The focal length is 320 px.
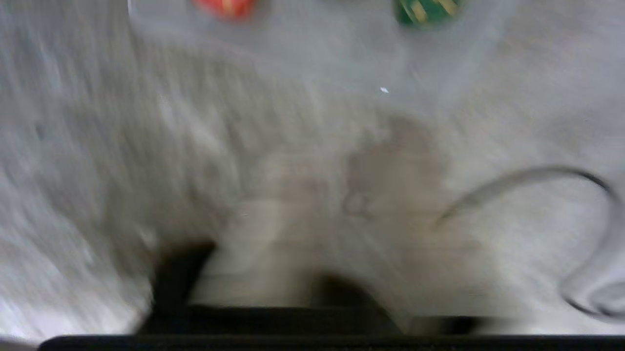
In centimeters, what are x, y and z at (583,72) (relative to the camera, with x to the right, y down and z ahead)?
(27.6, -10.6, 31.7)

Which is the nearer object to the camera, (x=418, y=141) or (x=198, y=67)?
(x=198, y=67)

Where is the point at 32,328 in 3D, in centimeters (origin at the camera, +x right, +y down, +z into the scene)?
(-66.9, 36.4, 74.7)

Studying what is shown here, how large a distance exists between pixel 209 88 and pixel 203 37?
5.5 cm

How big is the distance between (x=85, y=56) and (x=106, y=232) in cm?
30.0

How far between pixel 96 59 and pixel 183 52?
102mm

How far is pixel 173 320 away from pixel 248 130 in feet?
0.849

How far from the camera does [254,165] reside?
41.6 cm

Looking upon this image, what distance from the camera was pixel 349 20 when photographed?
11.99 inches

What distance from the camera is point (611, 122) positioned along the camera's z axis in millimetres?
346

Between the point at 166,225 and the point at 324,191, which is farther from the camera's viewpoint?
the point at 166,225

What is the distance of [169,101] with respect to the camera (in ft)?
1.214

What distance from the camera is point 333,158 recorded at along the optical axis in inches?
15.77

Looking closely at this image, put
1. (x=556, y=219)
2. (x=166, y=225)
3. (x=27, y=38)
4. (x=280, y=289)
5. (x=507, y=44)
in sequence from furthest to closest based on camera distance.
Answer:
(x=280, y=289) > (x=166, y=225) > (x=556, y=219) > (x=27, y=38) > (x=507, y=44)

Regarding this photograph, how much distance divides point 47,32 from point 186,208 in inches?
10.36

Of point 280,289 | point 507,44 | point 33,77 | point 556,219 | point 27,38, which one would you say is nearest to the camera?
point 507,44

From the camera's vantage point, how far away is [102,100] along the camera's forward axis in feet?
1.236

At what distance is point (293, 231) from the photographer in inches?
19.04

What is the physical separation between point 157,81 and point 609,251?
66.7 cm

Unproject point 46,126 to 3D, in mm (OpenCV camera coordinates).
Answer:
(-345, -65, 405)

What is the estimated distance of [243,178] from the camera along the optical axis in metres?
0.430

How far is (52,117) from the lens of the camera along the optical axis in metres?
0.395

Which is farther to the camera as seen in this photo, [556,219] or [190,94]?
[556,219]
